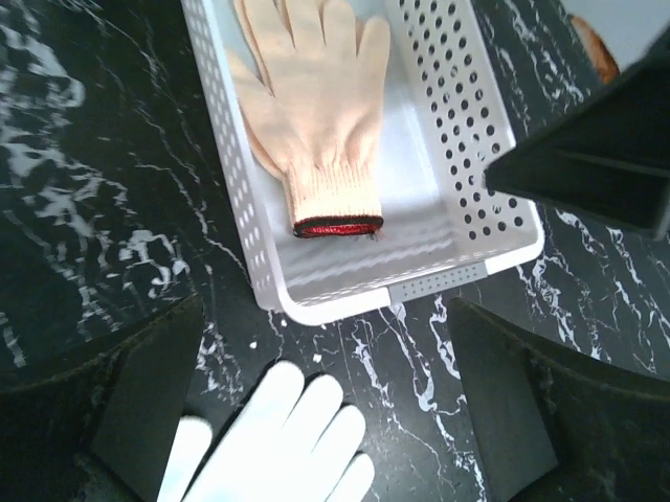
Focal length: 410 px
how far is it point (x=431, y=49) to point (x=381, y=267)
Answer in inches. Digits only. 7.7
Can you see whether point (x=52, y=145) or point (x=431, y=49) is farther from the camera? point (x=431, y=49)
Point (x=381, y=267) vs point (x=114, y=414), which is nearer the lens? point (x=114, y=414)
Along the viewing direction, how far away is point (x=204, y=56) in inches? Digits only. 10.3
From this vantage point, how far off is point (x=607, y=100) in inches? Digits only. 6.3
